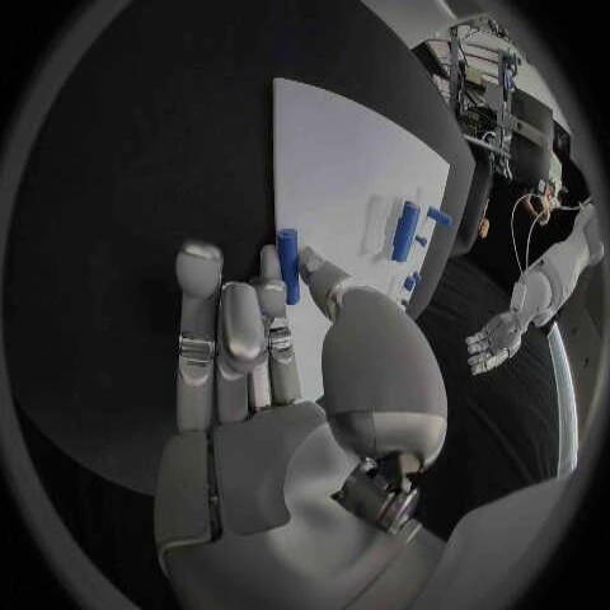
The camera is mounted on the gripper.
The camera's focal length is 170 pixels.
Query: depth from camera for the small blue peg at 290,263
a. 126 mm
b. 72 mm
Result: a
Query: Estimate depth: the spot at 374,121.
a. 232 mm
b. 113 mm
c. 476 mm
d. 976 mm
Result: b
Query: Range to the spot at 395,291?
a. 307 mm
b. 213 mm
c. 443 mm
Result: a
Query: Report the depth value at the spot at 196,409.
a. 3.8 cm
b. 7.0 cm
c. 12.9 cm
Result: b
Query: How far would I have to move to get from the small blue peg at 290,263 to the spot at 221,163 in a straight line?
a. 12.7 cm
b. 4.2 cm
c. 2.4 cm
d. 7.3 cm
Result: d
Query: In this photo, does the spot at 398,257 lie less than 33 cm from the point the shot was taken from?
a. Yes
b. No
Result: a
